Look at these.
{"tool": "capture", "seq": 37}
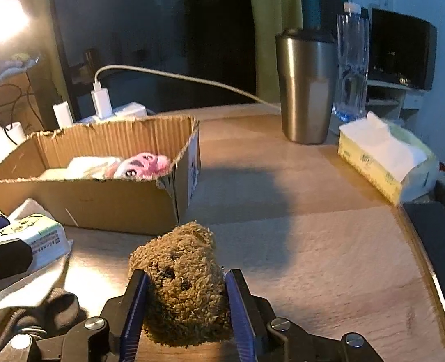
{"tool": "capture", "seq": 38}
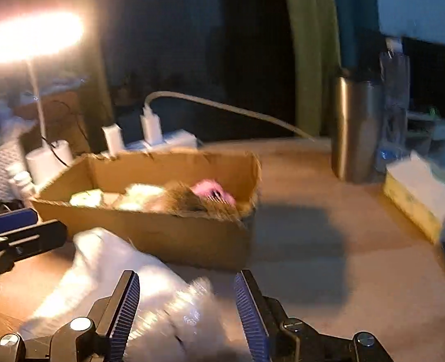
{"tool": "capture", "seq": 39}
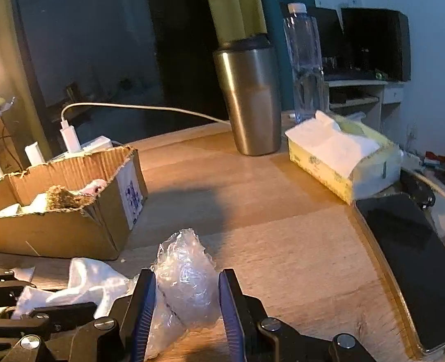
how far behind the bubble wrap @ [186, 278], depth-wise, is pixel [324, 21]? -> 108.9 cm
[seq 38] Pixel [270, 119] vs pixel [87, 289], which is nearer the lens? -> Pixel [87, 289]
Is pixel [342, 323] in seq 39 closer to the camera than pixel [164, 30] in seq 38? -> Yes
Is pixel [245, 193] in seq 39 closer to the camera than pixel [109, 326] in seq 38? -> No
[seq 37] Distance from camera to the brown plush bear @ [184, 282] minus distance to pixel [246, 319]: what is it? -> 3.1 cm
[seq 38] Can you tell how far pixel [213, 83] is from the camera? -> 85.5 cm
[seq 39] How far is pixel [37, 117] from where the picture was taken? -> 51.4 cm
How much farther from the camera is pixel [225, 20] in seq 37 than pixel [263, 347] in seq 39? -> 72.6 cm
